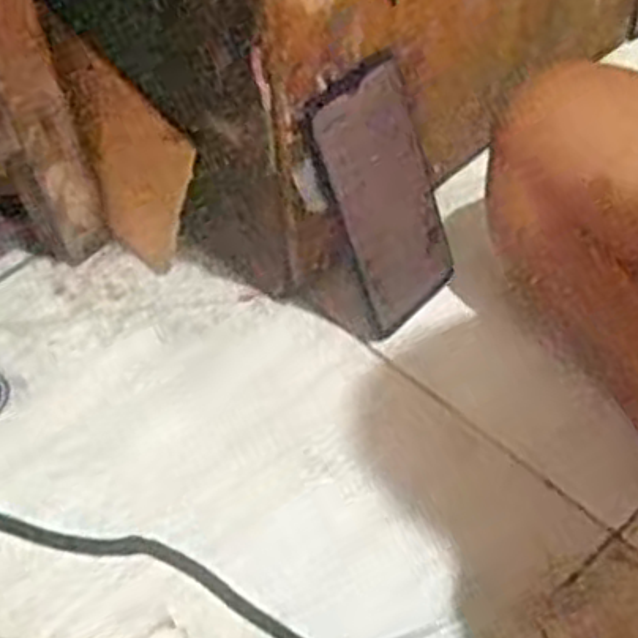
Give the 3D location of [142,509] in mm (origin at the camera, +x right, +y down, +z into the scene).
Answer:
(-94, 102, 562)

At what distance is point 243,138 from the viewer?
578 mm

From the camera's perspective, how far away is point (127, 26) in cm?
56.6

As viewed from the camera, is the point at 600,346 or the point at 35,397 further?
the point at 35,397

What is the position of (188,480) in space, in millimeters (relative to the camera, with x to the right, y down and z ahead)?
(-71, 89, 573)

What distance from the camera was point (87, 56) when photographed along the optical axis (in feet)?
1.923

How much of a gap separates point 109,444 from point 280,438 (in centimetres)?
9.6

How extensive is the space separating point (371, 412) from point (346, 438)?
0.021 m

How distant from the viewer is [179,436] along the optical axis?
1.943 ft

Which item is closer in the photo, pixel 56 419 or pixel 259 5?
pixel 259 5

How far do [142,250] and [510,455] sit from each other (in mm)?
266

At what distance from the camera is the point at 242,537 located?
1.805 ft

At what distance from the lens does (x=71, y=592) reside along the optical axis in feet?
1.727

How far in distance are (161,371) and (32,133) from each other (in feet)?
0.501

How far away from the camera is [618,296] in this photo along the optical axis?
1.658 ft

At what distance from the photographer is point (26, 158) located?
0.602m

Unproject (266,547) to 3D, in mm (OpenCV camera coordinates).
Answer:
(-28, 119, 545)

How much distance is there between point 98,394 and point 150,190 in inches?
4.97

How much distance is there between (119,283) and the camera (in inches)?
26.12

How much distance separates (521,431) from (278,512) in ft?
0.461
